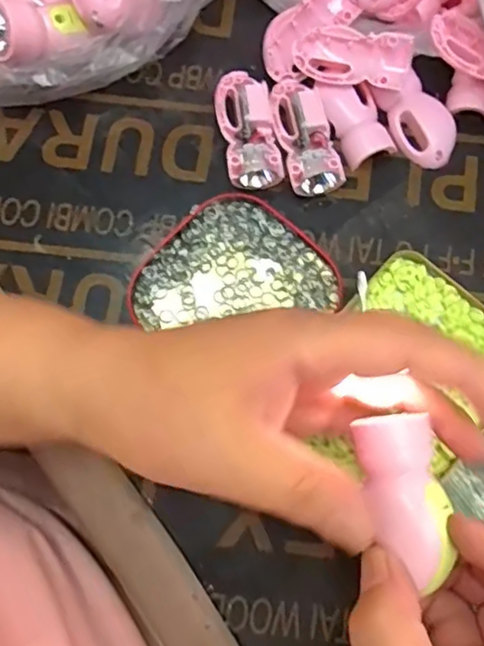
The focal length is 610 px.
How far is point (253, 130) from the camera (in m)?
0.343
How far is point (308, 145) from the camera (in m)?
0.344
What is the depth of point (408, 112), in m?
0.358
